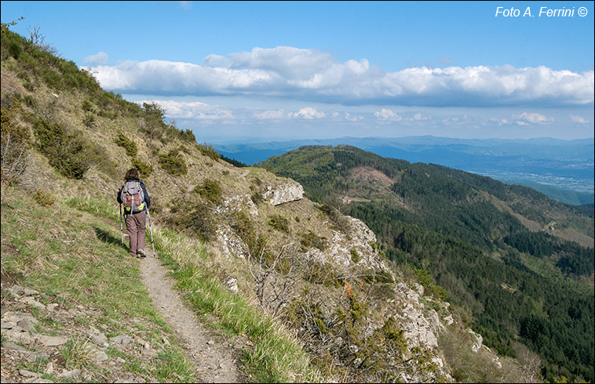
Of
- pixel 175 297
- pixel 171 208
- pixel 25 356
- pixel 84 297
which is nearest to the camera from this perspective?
pixel 25 356

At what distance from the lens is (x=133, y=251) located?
8.27m

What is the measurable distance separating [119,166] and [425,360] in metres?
19.7

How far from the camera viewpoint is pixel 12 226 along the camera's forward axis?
587 cm

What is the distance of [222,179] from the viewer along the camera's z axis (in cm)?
3069

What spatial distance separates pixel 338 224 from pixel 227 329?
110 feet

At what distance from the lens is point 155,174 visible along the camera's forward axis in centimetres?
2292

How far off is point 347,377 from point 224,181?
2664cm

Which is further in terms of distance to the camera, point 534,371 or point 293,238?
point 293,238

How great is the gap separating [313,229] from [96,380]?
3179cm

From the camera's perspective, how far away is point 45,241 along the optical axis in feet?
19.9

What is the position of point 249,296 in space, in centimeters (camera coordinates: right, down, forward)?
(-120, 261, 764)

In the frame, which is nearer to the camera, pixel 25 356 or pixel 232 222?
pixel 25 356

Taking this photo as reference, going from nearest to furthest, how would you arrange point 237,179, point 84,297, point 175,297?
point 84,297 < point 175,297 < point 237,179

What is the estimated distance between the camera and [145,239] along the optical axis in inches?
398

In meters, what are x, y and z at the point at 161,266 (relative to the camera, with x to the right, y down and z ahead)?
(-3.66, 1.99, 8.26)

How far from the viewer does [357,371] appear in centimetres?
559

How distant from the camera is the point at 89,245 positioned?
7.15m

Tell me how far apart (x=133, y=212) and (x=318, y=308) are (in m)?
5.41

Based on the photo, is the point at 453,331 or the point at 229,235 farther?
the point at 453,331

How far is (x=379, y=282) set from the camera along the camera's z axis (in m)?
28.4

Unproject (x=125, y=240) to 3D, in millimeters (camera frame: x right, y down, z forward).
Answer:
(-5189, 1477, 9250)

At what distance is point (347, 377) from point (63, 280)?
5.05 metres
